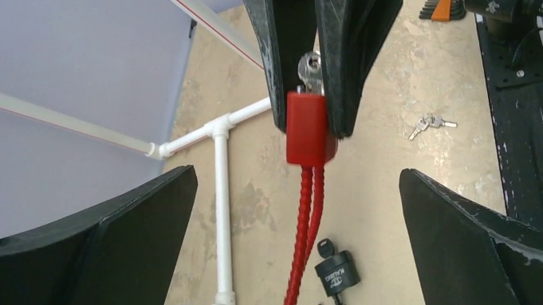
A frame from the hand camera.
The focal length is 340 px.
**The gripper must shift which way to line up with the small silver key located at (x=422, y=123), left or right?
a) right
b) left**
a) right

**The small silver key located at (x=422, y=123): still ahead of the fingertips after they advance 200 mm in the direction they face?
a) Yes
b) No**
a) Yes

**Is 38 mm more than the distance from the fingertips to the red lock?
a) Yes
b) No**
a) Yes

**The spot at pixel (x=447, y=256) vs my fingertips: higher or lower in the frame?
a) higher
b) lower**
b) lower

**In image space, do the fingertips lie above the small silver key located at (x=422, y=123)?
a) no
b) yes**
a) no

